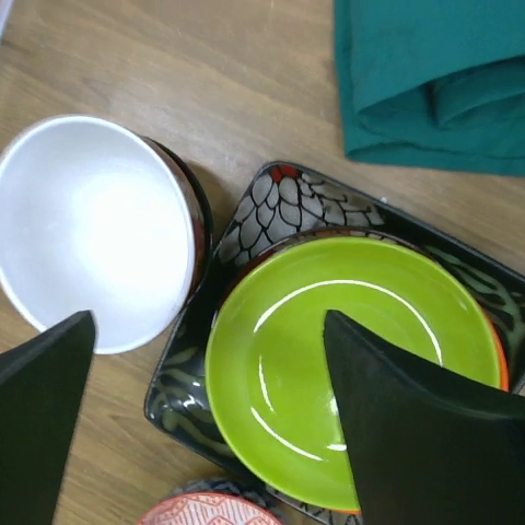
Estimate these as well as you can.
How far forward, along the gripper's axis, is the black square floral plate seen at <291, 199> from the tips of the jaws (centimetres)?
11.3 cm
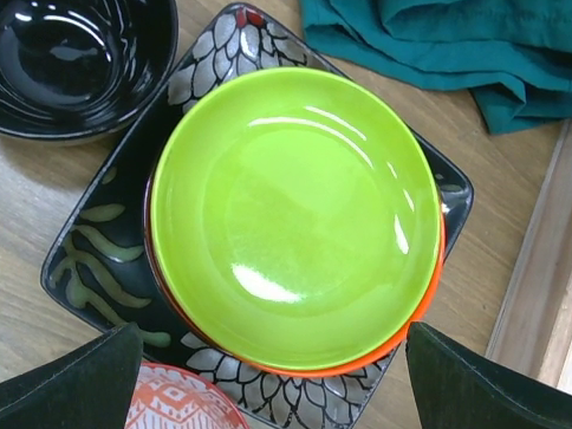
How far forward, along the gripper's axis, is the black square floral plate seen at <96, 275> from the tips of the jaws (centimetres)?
7.1 cm
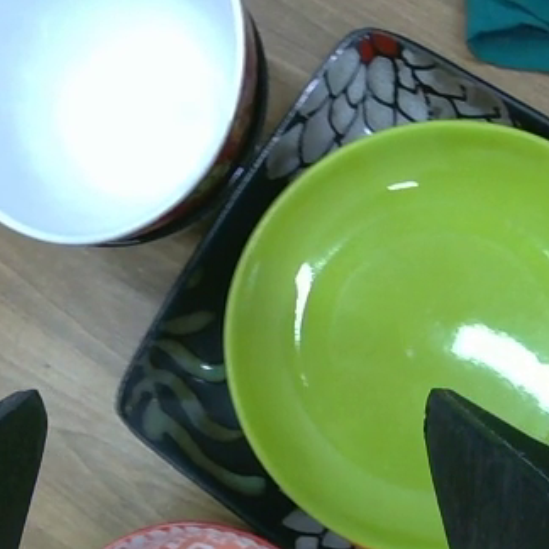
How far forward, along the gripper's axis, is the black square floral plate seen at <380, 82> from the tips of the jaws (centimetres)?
16.0 cm
